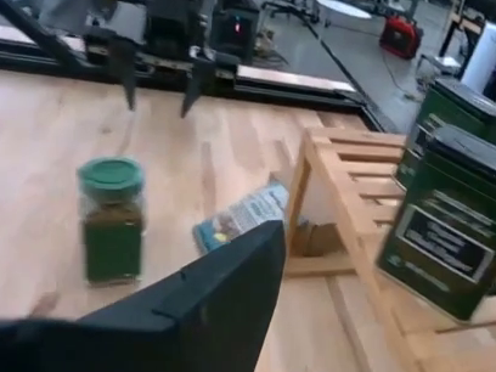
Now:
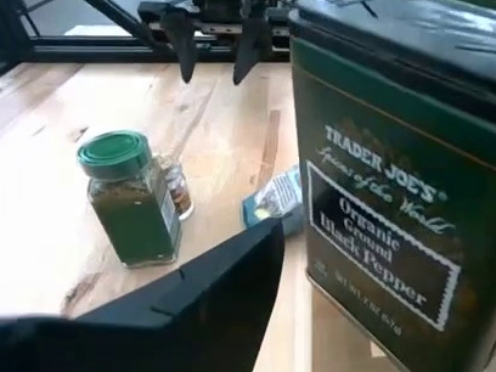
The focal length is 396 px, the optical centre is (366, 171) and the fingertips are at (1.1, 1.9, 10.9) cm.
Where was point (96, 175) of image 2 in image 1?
[95, 196]
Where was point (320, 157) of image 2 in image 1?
[423, 203]
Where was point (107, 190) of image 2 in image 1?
[104, 211]
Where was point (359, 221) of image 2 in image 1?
[440, 233]
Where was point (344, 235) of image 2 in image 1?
[426, 241]
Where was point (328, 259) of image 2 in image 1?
[405, 255]
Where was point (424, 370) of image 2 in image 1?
[454, 308]
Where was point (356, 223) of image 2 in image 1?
[438, 234]
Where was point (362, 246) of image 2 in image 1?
[437, 246]
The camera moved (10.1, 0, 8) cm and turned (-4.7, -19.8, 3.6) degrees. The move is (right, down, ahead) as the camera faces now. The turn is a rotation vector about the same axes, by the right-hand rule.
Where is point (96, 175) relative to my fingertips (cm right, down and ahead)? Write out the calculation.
Same point in image 1: (95, 196)
Lens distortion: small
Corrected for the turn = (95, 196) rotated by (4.7, 19.8, -3.6) degrees = (264, 172)
Disparity in x = 264 - 96 = 168 px
Pixels from centre = 264 - 366 = -102 px
Depth = (focal length * move right - pixels from centre * move ahead) / disparity = (396 * 10.1 - (-102) * 8) / 168 = (3999.6 - (-816)) / 168 = 4815.6 / 168 = 28.7 cm
Right of the camera = (x - centre x) * depth / focal length = (96 - 366) * 28.7 / 396 = -19.6 cm
Down from the camera = (y - centre y) * depth / focal length = (175 - 171) * 28.7 / 396 = 0.3 cm
From the fingertips = (right, down, depth) - fingertips = (-19.6, 0.3, 28.7) - (1.1, 1.9, 10.9) = (-20.7, -1.6, 17.8) cm
Between the fingers? no
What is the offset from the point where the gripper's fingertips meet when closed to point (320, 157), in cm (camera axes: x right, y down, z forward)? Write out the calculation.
Same point in image 1: (423, 203)
Lens distortion: small
Corrected for the turn = (423, 203) rotated by (4.7, 19.8, -3.6) degrees = (577, 163)
Disparity in x = 577 - 320 = 257 px
Pixels from centre = 577 - 366 = 211 px
Depth = (focal length * move right - pixels from centre * move ahead) / disparity = (396 * 10.1 - 211 * 8) / 257 = (3999.6 - 1688) / 257 = 2311.6 / 257 = 9.0 cm
Right of the camera = (x - centre x) * depth / focal length = (320 - 366) * 9.0 / 396 = -1.0 cm
Down from the camera = (y - centre y) * depth / focal length = (157 - 171) * 9.0 / 396 = -0.3 cm
From the fingertips = (right, down, depth) - fingertips = (-1.0, -0.3, 9.0) - (1.1, 1.9, 10.9) = (-2.1, -2.2, -1.9) cm
Between the fingers? no
